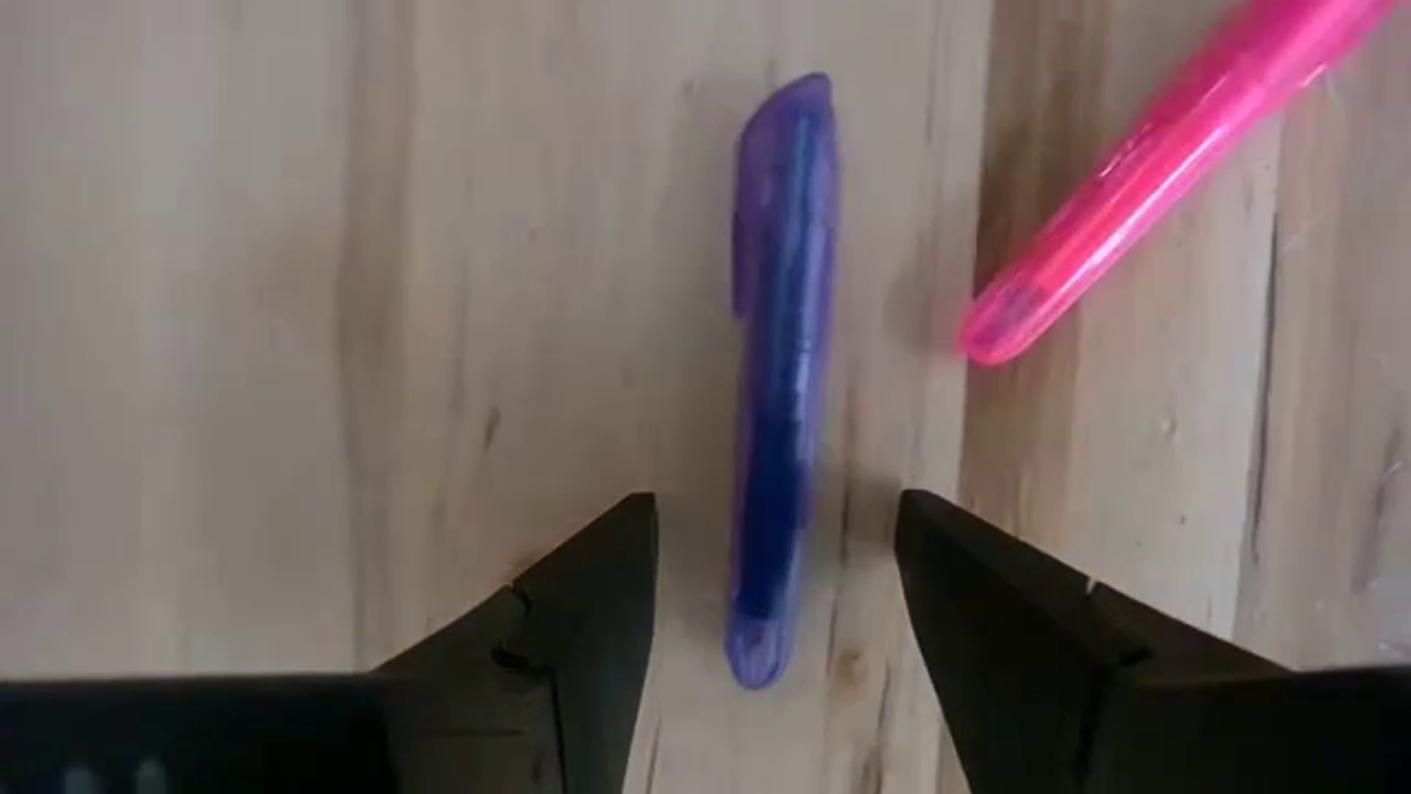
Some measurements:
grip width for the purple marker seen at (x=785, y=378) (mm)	12
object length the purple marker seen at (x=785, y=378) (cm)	9.2
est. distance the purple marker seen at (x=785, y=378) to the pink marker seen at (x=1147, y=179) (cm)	5.8
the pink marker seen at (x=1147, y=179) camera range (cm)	10.1
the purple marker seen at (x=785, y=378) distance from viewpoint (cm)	10.5
